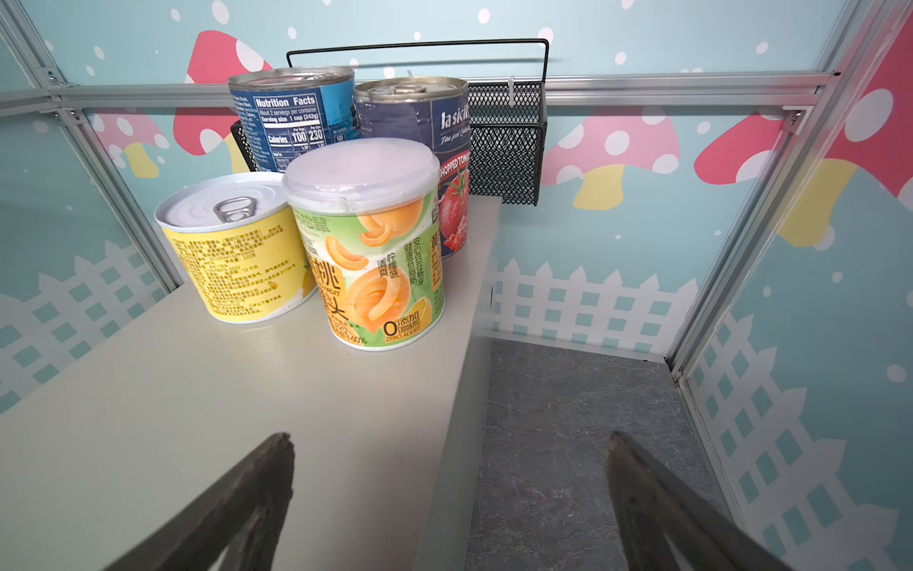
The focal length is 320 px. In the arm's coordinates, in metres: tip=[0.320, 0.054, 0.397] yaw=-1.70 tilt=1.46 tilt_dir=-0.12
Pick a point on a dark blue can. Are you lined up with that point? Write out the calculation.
Dark blue can: pixel (293, 103)
Spot straight below the gripper: (446, 517)
Gap right in the picture ≈ -0.096 m
Gap up in the picture ≈ 0.174 m
Picture right, in the arm's axes = (cos(yaw), sin(yaw)) = (cos(-1.70), sin(-1.70)) = (-0.129, -0.992)
Picture up, in the arm's axes = (-sin(yaw), cos(yaw)) = (0.992, -0.129)
Move = gap right × picture right + gap up × picture up = -0.096 × (-0.129, -0.992) + 0.174 × (0.992, -0.129) = (0.185, 0.073) m
Target = tip + move = (0.320, 0.054) + (0.185, 0.073) = (0.505, 0.127) m
Length of the move = √(0.185² + 0.073²) = 0.199 m
Lined up (within 0.02 m)? 0.199 ≥ 0.02, so no
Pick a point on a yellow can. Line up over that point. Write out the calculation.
Yellow can: pixel (226, 222)
Spot straight below the gripper: (446, 517)
Gap right in the picture ≈ -0.117 m
Gap up in the picture ≈ 0.106 m
Picture right, in the arm's axes = (cos(yaw), sin(yaw)) = (cos(-1.70), sin(-1.70)) = (-0.129, -0.992)
Picture up, in the arm's axes = (-sin(yaw), cos(yaw)) = (0.992, -0.129)
Move = gap right × picture right + gap up × picture up = -0.117 × (-0.129, -0.992) + 0.106 × (0.992, -0.129) = (0.120, 0.102) m
Target = tip + move = (0.320, 0.054) + (0.120, 0.102) = (0.440, 0.156) m
Length of the move = √(0.120² + 0.102²) = 0.157 m
Lined up before moving (within 0.02 m)? 0.157 ≥ 0.02, so no
